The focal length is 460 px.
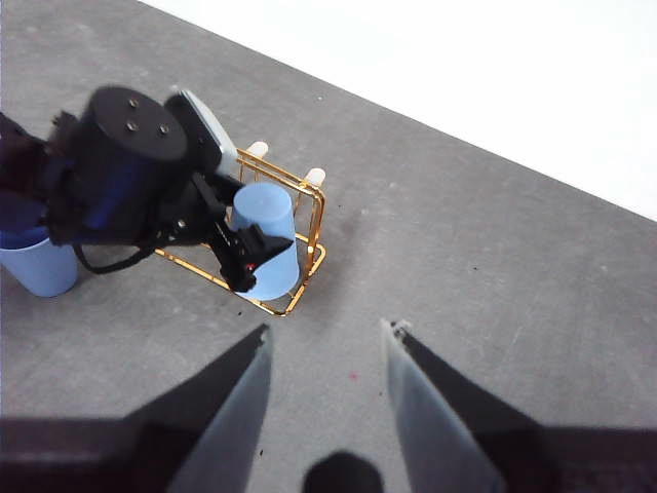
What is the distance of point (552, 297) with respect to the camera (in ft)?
2.200

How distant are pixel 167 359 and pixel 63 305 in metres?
0.137

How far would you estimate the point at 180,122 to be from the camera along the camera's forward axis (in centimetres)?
34.6

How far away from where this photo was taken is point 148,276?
57.1cm

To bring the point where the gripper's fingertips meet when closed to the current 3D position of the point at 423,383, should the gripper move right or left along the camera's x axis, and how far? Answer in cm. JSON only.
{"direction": "right", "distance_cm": 1.8}

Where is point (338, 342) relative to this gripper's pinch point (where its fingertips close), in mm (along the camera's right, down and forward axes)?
(2, 94, 435)

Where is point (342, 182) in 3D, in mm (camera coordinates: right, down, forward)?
(9, -99, 732)

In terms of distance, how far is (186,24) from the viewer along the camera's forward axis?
2.963 ft

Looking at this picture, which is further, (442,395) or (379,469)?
(379,469)

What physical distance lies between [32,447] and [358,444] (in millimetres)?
494

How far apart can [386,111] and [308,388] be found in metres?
0.548

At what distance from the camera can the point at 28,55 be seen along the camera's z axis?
764mm

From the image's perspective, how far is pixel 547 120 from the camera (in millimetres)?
774

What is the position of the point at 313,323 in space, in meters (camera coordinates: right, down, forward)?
(-0.029, 0.098, 0.577)

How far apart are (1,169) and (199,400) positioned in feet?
0.917

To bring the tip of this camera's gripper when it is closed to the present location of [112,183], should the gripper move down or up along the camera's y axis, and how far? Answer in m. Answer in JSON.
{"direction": "up", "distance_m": 0.065}

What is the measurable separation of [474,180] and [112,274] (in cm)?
57.8

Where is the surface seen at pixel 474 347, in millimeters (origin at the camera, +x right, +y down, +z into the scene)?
(178, 133, 599)

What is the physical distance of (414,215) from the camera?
2.356ft

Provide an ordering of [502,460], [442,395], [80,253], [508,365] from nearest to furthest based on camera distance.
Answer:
[502,460], [442,395], [80,253], [508,365]

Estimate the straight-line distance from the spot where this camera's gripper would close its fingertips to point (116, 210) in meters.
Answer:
0.234

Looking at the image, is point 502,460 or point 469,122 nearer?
point 502,460

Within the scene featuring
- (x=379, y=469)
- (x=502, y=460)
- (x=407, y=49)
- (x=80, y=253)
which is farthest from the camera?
(x=407, y=49)

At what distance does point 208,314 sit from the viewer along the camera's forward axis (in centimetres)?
55.7

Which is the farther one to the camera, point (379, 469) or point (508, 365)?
point (508, 365)

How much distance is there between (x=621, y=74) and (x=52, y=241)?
753 mm

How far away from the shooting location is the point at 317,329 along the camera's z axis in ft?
1.882
